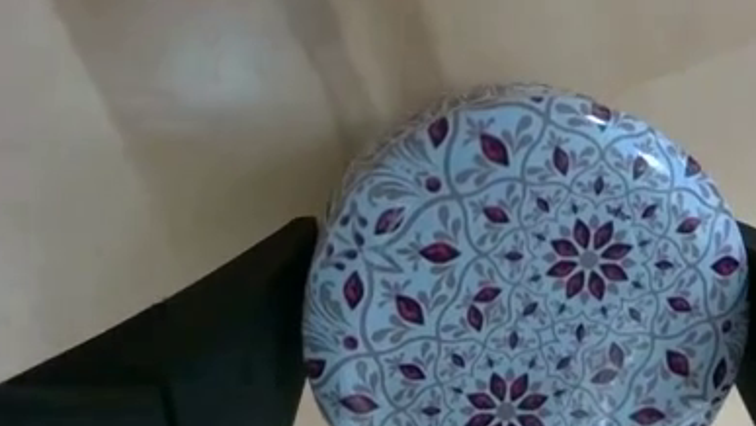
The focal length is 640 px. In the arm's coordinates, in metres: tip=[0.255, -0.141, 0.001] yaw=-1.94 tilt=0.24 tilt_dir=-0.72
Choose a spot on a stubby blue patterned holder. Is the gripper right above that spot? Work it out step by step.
Stubby blue patterned holder: at (524, 290)
Spot straight below the gripper: (526, 251)
Error right in the image ≈ -0.004 m
Error up in the image ≈ 0.003 m
Image right, in the arm's axes = (cos(yaw), sin(yaw)) = (cos(-1.94), sin(-1.94)) = (-0.361, -0.933)
Image up, in the arm's axes = (-sin(yaw), cos(yaw)) = (0.933, -0.361)
Move = error right × image right + error up × image up = -0.004 × (-0.361, -0.933) + 0.003 × (0.933, -0.361) = (0.004, 0.003) m
New position = tip + move = (0.255, -0.141) + (0.004, 0.003) = (0.259, -0.138) m
Length of the move = √(0.004² + 0.003²) = 0.005 m
Lined up (within 0.02 m)? 0.005 < 0.02, so yes
